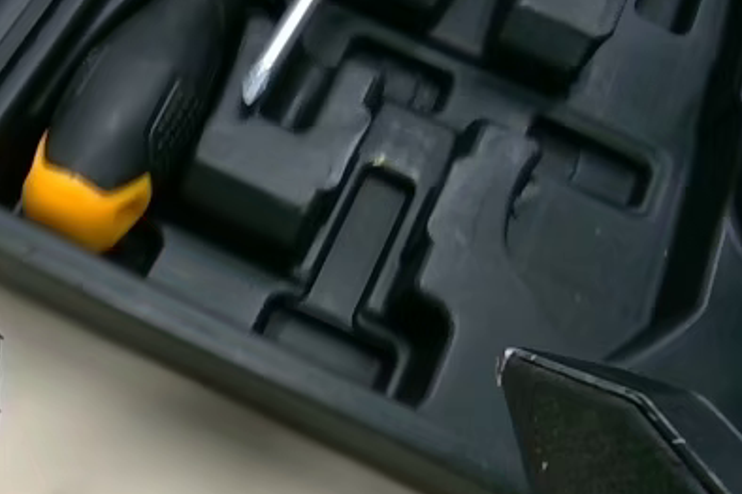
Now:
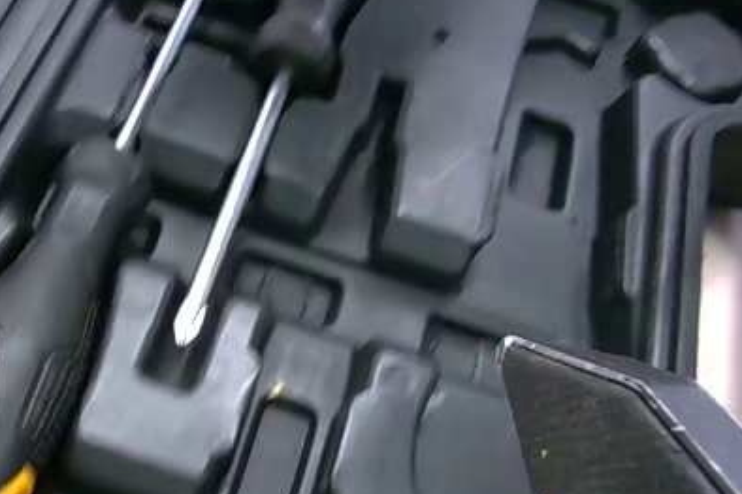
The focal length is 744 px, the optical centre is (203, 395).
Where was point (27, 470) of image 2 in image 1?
[147, 177]
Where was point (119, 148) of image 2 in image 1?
out of view
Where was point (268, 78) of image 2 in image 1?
out of view
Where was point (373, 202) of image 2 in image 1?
out of view
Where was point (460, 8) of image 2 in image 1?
out of view
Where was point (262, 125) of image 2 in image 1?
out of view
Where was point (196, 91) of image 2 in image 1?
out of view
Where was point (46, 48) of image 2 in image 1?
out of view
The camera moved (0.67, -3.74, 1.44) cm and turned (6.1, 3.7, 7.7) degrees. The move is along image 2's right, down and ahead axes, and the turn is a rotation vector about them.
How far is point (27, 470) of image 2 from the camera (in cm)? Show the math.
Same point in image 1: (147, 177)
Lens distortion: small
With the camera's turn undone = (147, 177) rotated by (-6.1, -3.7, -7.7) degrees = (77, 272)
Parallax in y = 272 − 470 = -198 px
Pixels from centre = 272 − 395 = -123 px
Depth = (focal length × move down − pixels from centre × move ahead) ÷ parallax = (744 × (-3.74) − (-123) × 1.44) ÷ (-198) = (-2782.56 − (-177.12)) ÷ (-198) = -2605.44 ÷ (-198) = 13.2 cm
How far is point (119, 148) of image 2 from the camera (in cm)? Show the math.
Same point in image 1: out of view, so can't triangulate
Depth ≈ 16.5 cm
